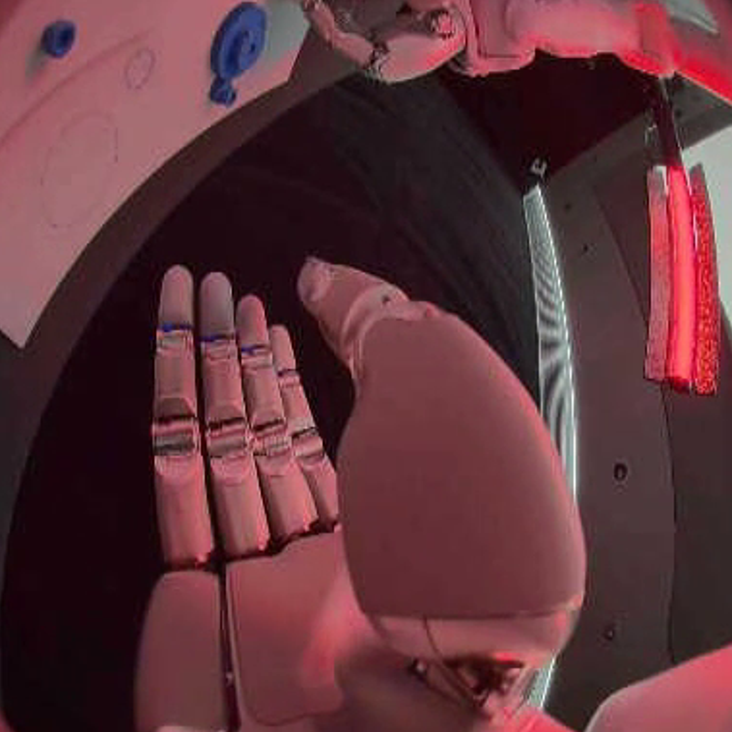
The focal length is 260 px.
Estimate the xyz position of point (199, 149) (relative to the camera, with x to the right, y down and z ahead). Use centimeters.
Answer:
(-17.1, -18.3, 20.2)

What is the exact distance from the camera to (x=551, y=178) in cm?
213.4

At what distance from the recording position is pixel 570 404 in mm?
1448

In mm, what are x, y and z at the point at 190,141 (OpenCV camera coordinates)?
(-166, -174, 179)

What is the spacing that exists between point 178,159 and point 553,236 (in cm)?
277.2

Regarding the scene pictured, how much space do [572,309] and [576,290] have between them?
14.3cm

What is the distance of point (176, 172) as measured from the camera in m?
0.189

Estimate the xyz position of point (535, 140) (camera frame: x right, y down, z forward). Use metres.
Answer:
(1.726, -1.844, 1.943)

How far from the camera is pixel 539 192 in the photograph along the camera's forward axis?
7.448 feet

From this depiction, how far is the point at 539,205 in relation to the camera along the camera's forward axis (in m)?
2.230

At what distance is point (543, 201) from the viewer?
2.187 m

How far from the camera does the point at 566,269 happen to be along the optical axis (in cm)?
177.5

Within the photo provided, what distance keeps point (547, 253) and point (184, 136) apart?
106.28 inches

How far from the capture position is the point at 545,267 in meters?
1.991

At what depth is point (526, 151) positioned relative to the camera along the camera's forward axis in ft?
6.886
